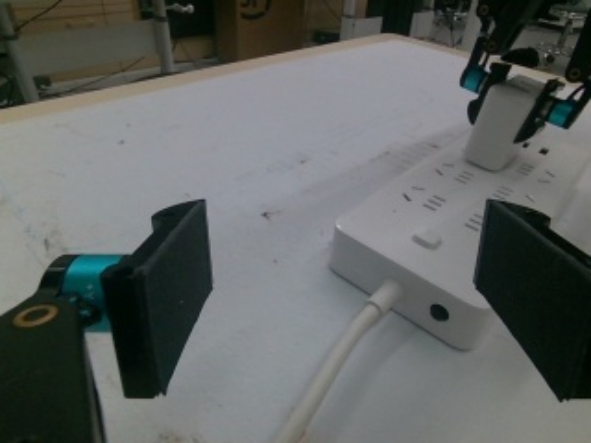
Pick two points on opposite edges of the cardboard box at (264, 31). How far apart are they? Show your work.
Real span ≈ 56.4 cm
Edges: (217, 31), (301, 31)
Span in pixels = 301 − 217 = 84 px
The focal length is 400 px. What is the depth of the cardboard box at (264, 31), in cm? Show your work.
Distance from the camera = focal length × real span ÷ span in pixels = 400 × 56.4 ÷ 84 = 268.6 cm
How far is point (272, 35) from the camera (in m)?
2.595
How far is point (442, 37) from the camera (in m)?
2.855
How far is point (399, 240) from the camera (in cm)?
20.3
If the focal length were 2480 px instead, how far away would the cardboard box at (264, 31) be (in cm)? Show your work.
Distance from the camera = focal length × real span ÷ span in pixels = 2480 × 56.4 ÷ 84 = 1665.1 cm
